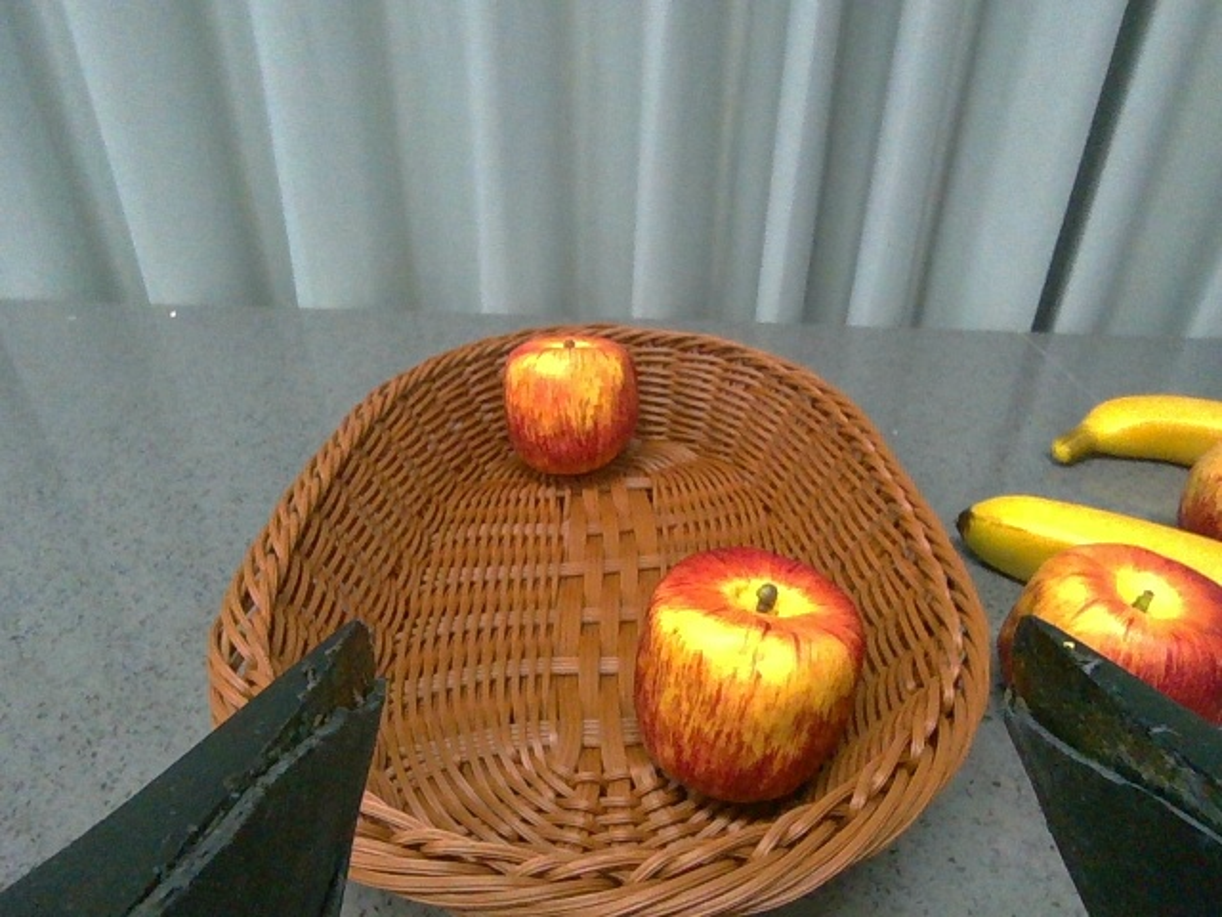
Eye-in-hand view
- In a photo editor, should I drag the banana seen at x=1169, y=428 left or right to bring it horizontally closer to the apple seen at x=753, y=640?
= left
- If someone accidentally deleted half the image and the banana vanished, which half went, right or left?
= right
